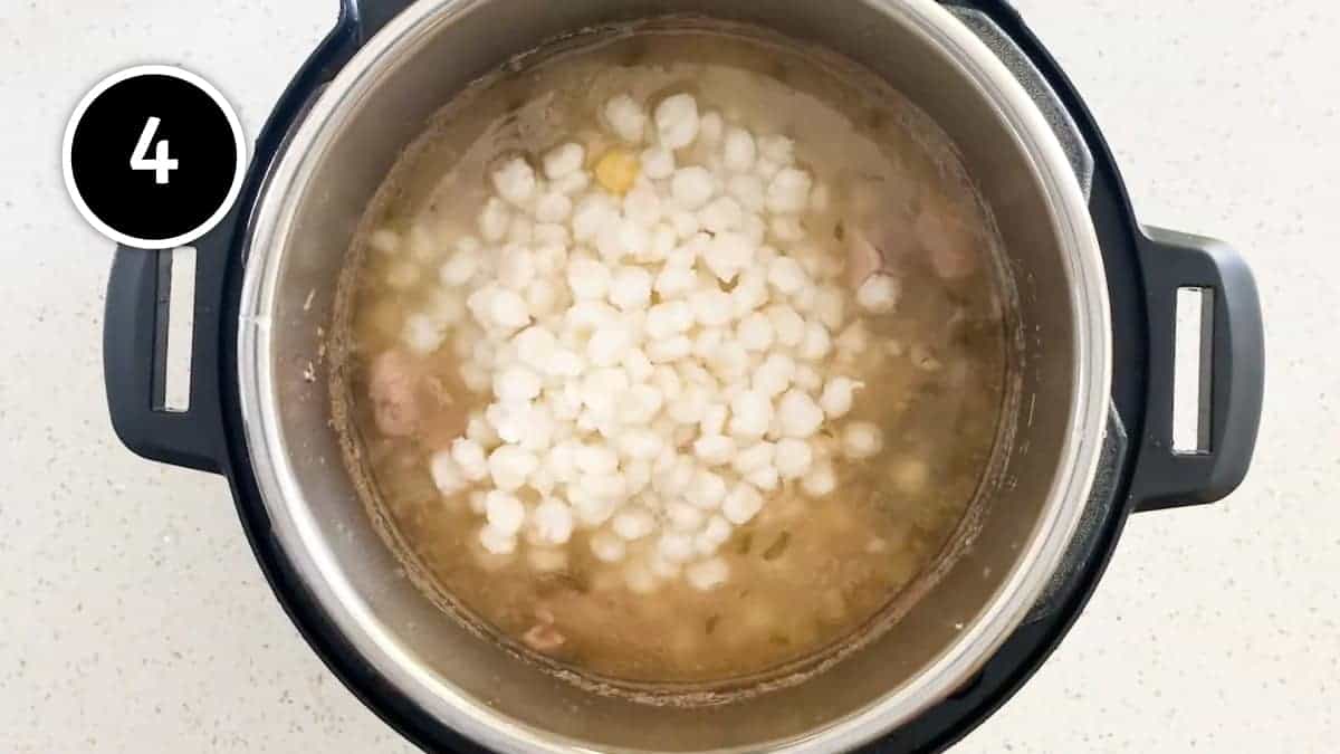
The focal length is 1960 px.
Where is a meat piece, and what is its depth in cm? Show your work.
Position in the image: (946, 236)
Edges: (926, 192), (963, 278)
Apparent size = sqrt((963 - 926)^2 + (278 - 192)^2) = 94 px
True size: about 3.0 cm
Depth = focal length * true size / apparent size = 1960 * 3.0 / 94 = 62.6 cm
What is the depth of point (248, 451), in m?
0.577
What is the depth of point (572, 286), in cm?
62.7
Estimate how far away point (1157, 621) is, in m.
0.656
